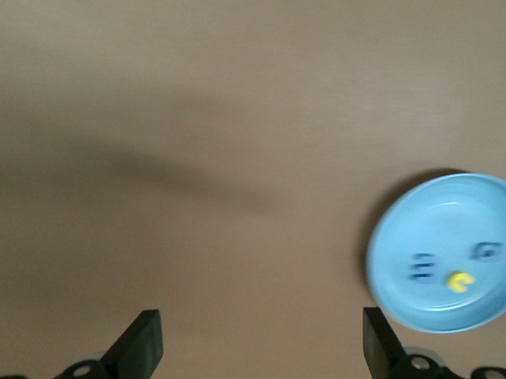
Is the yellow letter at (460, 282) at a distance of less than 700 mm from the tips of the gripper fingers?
yes

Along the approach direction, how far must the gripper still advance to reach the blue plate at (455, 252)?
About 9.3 in.

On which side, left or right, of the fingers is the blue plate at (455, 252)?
I'd say right.

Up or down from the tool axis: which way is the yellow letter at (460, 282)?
Go down.

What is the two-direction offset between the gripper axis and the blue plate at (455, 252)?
Move the gripper 8.4 in to the right and 1.8 in down.

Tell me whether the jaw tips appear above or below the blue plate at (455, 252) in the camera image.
In the camera image, the jaw tips are below the blue plate at (455, 252).

